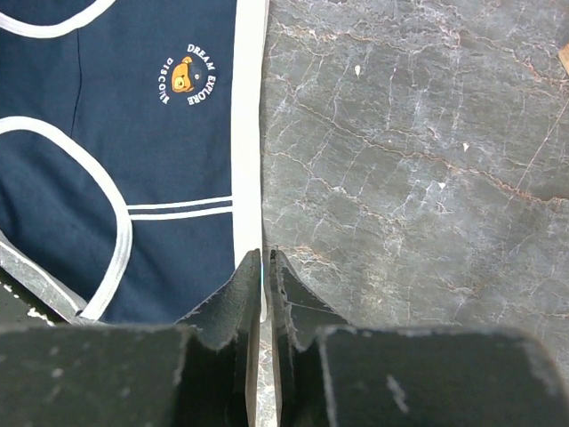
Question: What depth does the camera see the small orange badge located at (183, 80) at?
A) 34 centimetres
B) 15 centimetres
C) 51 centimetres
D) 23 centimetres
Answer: D

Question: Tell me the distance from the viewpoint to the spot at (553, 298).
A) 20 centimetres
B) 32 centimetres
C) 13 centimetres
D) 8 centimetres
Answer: A

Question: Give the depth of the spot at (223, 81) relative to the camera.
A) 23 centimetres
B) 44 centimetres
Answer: A

